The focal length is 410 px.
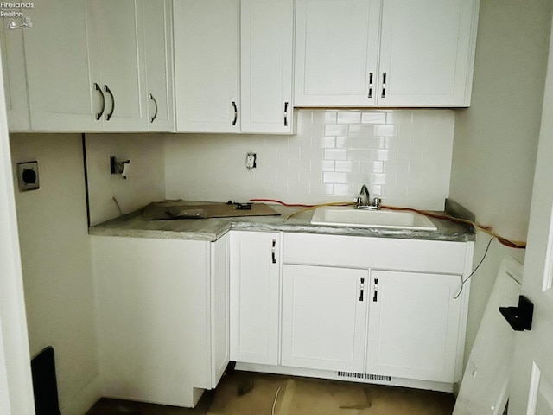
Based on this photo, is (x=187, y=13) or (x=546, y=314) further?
(x=187, y=13)

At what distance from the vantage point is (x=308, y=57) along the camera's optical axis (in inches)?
89.1

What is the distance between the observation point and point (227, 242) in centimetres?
218

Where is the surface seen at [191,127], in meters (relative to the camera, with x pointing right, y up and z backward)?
(-0.49, 0.46, -2.38)

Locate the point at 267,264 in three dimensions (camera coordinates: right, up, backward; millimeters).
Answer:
(-48, -306, -2209)

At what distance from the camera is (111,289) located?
2.08 meters

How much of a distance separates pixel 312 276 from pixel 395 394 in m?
0.80

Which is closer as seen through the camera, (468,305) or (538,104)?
(538,104)

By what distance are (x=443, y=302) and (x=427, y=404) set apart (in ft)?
1.86

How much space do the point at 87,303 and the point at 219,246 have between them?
0.71 m

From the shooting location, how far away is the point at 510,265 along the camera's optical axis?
59.1 inches

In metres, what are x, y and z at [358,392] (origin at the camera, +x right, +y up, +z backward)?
(0.45, -1.01, -2.27)

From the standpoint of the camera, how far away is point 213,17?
226 centimetres

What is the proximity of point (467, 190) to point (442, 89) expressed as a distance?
0.55m

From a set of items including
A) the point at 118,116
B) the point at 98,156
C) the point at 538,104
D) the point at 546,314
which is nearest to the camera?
the point at 546,314

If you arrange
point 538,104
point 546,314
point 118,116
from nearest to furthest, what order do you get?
point 546,314, point 538,104, point 118,116

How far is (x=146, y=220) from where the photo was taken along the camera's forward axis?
221cm

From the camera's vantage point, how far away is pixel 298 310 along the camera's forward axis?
223cm

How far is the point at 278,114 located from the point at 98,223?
3.65 ft

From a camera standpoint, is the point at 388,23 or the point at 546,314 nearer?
the point at 546,314

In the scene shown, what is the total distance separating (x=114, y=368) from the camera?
2145mm

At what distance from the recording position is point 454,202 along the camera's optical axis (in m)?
2.39

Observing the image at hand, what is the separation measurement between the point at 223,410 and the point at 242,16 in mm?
2074
